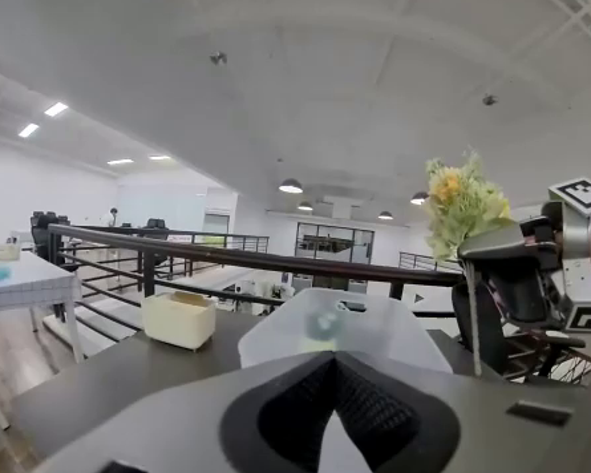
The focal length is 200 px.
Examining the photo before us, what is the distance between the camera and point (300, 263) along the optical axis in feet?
3.032

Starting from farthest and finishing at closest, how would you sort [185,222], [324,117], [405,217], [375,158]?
[405,217] → [185,222] → [375,158] → [324,117]

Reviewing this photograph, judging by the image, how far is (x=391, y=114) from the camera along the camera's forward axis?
3007 mm

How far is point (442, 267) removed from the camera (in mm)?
4364

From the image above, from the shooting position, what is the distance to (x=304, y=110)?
132.26 inches

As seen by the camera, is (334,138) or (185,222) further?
(185,222)

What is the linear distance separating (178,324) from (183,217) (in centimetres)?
561.5

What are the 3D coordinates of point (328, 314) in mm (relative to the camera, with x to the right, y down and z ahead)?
(85, 206, 501)

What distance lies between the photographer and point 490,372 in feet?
1.193

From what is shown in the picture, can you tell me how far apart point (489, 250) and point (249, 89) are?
151.85 inches

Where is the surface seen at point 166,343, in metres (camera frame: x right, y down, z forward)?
(-0.407, 0.319, 0.530)

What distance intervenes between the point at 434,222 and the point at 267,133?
14.913 ft

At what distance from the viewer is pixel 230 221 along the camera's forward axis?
5.719m

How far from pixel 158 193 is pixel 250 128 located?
3167 millimetres

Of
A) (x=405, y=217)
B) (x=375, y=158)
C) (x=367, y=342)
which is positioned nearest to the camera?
(x=367, y=342)

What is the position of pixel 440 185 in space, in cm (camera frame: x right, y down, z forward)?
(19.6, -7.5, 23.1)

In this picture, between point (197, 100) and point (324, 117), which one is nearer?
point (197, 100)

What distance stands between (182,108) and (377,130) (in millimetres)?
3371

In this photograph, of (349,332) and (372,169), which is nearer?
(349,332)

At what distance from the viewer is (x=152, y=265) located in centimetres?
106.2

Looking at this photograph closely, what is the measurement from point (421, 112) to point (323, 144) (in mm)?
2128

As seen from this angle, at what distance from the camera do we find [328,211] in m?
6.902

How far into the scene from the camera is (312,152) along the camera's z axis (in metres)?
4.605
